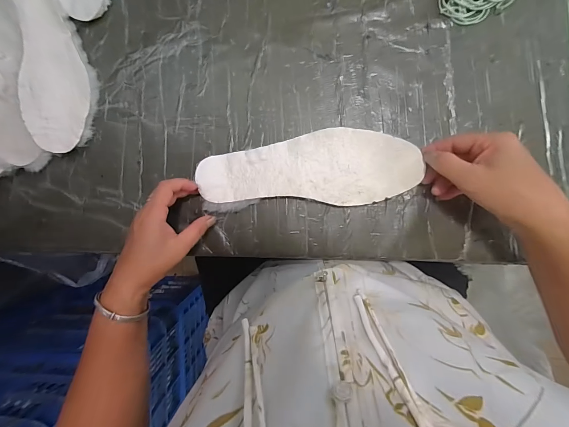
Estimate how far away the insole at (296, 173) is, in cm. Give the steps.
Endpoints: (195, 171), (425, 164)
True size ≈ 28.6 cm
Size in pixels = √((425 − 195)² + (171 − 164)²) = 230 px
Focal length ≈ 280 px
Depth = focal length × true size ÷ size in pixels = 280 × 28.6 ÷ 230 = 34.8 cm
